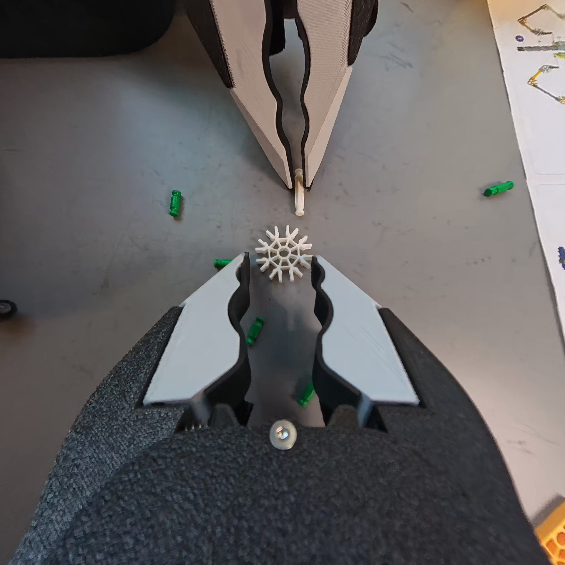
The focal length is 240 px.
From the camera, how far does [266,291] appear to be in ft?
0.515

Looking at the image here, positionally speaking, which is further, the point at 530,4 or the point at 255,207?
the point at 530,4

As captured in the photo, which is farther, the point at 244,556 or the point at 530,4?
the point at 530,4

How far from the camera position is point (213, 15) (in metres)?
0.110

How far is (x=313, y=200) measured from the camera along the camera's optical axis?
6.67 inches

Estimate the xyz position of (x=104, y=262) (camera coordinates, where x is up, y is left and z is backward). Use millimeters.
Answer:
(14, 121, -161)

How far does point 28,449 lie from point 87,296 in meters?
0.093

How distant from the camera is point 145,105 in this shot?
185mm

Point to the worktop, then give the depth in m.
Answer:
(413, 244), 0.162 m

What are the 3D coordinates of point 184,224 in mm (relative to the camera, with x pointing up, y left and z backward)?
(40, 69, -166)

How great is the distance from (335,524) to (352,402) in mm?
29

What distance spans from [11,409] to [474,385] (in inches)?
11.05

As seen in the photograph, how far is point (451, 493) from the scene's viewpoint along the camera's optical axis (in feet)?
0.143

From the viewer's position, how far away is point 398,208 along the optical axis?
16.7 cm

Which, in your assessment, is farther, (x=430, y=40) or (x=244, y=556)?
(x=430, y=40)

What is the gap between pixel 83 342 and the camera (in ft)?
0.495

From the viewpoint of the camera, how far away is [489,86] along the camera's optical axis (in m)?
0.186

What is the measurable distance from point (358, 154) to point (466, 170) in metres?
0.079
